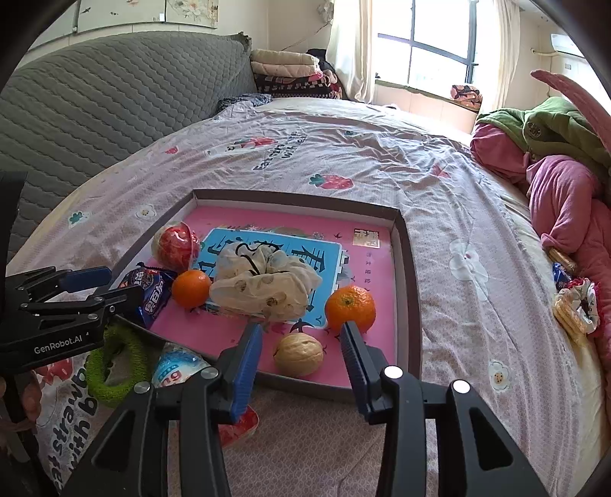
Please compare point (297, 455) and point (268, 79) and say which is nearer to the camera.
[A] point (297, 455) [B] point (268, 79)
A
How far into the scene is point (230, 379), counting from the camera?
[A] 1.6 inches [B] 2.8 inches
B
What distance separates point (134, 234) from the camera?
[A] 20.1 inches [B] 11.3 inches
B
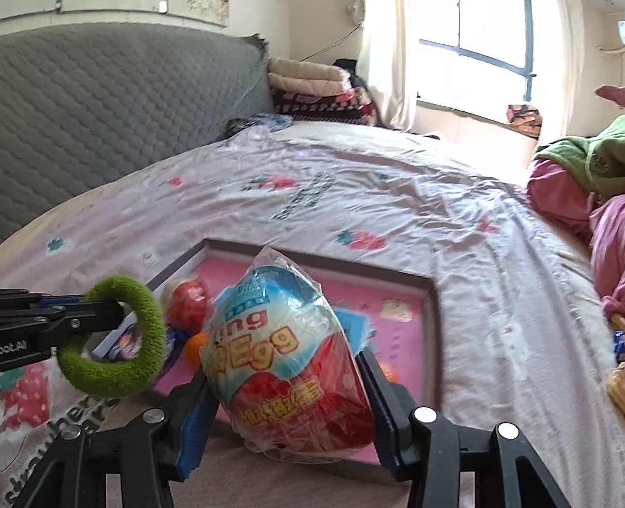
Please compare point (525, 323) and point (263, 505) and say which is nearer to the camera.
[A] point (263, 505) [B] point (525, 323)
A
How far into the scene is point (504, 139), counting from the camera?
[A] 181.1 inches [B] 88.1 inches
B
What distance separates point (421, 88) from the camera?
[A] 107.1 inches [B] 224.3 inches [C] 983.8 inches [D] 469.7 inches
A
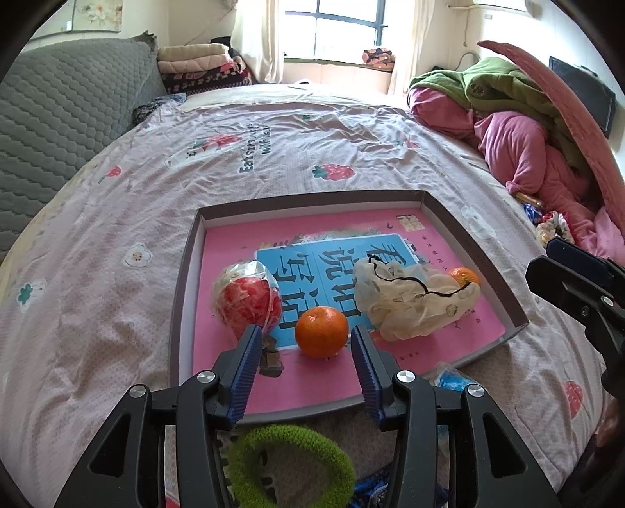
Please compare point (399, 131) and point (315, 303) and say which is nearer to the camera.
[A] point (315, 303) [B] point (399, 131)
A
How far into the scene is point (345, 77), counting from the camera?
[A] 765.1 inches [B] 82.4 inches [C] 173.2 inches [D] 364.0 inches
B
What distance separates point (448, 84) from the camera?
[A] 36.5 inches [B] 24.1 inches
B
